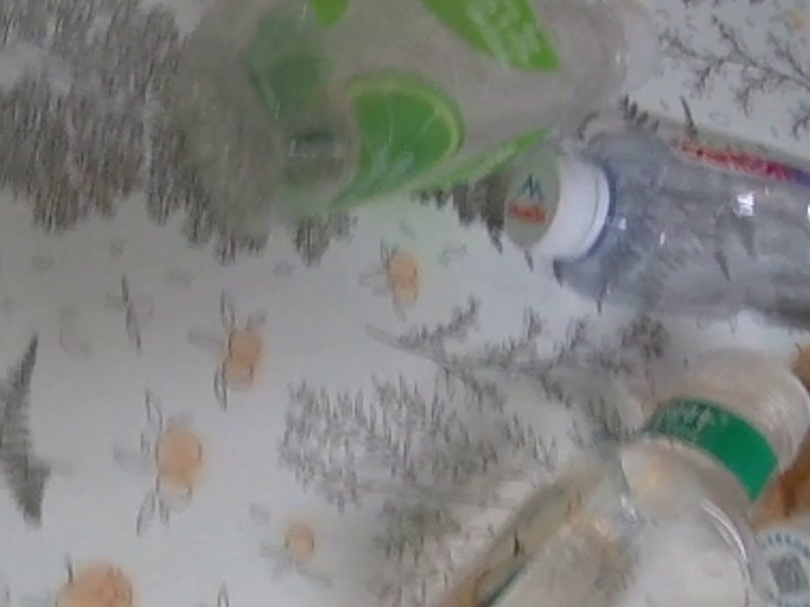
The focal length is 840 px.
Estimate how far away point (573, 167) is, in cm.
25.0
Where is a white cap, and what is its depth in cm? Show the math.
Position in the image: (558, 208)
Edges: (557, 152), (557, 259)
Apparent span = 259 - 152 = 107 px
Physical span ≈ 3.2 cm
Depth = focal length · physical span / apparent span = 840 · 3.2 / 107 = 25.1 cm
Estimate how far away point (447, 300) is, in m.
0.27
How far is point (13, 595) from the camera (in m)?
0.21
